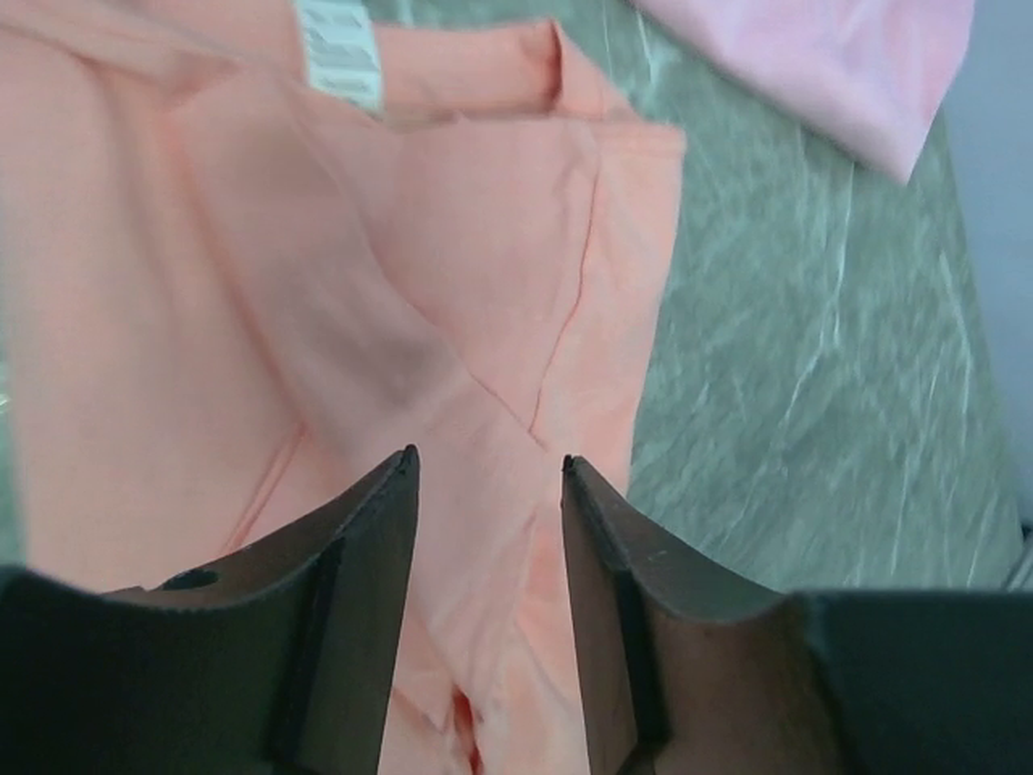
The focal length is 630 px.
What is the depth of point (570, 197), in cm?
25.6
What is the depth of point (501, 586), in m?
0.234
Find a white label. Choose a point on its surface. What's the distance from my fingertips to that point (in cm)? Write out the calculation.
Where the fingertips would meet: at (489, 467), depth ≈ 14.9 cm
White label: at (342, 57), depth ≈ 20.9 cm
Ahead = object depth − fingertip depth = 20.9 − 14.9 = 6.0 cm
Right of the fingertips ≈ -5.1 cm
Down from the fingertips ≈ -12.9 cm
Straight-line distance = √(ahead² + right² + down²) = √(6.0² + (-5.1)² + (-12.9)²) = 15.1 cm
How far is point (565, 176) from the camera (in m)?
0.254
